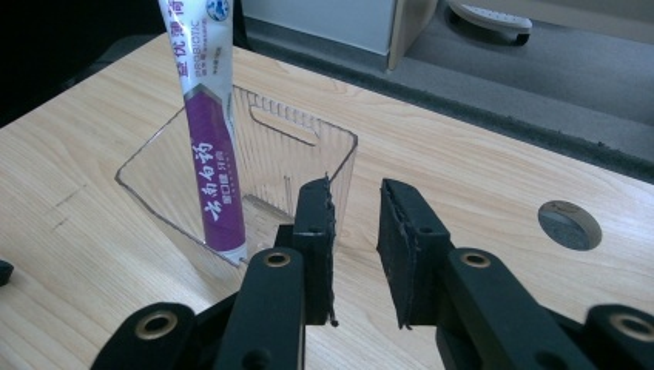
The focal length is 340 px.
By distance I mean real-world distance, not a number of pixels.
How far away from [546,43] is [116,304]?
1.943m

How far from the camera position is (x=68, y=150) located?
0.344 m

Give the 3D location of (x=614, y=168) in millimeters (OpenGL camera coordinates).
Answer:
(959, 53, -1106)

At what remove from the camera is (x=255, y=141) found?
0.243m

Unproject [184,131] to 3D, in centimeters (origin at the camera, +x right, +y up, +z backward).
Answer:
(-9.1, 3.4, -21.3)

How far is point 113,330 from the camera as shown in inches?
9.19

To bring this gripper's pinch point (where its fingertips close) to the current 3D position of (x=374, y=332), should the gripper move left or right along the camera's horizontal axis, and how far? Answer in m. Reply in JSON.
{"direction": "right", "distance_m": 0.024}

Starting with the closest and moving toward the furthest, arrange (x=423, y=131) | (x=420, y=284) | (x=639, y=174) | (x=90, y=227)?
1. (x=420, y=284)
2. (x=90, y=227)
3. (x=423, y=131)
4. (x=639, y=174)

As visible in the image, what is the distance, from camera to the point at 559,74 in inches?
56.00

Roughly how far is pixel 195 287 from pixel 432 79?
54.56 inches

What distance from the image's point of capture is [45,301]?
247 millimetres

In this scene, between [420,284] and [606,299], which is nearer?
[420,284]

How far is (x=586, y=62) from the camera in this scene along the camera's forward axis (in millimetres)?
1480

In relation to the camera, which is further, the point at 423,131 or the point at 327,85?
the point at 327,85

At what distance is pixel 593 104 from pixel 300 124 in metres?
1.551

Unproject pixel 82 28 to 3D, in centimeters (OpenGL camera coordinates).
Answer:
(-91.4, 58.6, -124.6)

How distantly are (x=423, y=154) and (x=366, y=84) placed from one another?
1.130 m

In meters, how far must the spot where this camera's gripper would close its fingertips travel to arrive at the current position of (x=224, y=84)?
0.135

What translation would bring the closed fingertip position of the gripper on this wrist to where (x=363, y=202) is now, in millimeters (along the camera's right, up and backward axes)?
(24, -10, -188)

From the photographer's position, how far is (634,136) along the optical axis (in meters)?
1.195

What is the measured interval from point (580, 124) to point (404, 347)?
1.391 m

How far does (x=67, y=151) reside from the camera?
0.343 m

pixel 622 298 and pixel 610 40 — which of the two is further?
pixel 610 40

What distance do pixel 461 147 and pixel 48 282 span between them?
0.382 metres

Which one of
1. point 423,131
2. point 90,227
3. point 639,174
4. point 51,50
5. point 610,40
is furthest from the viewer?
point 610,40

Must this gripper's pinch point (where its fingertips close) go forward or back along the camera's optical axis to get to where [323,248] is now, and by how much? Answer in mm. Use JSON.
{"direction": "back", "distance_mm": 37}

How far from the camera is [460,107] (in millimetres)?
1301
